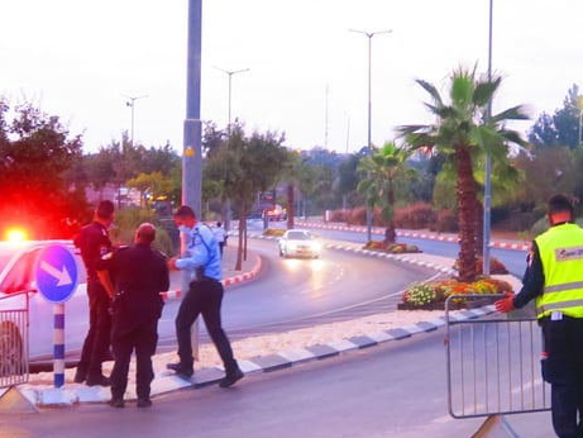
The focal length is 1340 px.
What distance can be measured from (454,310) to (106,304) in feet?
45.7

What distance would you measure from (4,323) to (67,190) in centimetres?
2398

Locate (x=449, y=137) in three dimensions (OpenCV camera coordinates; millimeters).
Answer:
(3891, -2004, 32911)

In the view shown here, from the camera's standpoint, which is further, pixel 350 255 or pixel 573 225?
pixel 350 255

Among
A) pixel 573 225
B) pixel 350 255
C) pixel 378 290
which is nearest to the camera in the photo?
pixel 573 225

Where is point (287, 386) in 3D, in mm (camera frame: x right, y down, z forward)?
(-45, 1927, 15328)

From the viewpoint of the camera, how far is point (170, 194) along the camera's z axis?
2389 inches

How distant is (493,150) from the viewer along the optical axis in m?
32.8

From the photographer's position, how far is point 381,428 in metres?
11.8

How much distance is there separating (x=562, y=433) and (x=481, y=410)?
3052 mm

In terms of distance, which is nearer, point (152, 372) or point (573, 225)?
point (573, 225)

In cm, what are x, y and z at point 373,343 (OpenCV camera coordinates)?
(131, 199, 2124)

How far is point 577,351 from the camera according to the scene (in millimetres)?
9998

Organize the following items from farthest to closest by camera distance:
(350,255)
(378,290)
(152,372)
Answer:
(350,255), (378,290), (152,372)

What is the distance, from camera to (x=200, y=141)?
17558mm

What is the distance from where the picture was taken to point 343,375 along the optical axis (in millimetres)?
16609

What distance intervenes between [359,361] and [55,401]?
5.87m

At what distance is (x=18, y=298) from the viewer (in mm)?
15488

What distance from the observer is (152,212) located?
174ft

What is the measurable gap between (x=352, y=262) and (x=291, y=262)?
3.03m

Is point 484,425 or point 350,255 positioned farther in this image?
point 350,255

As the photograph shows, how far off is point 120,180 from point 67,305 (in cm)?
5600

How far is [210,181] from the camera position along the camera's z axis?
58.7 metres
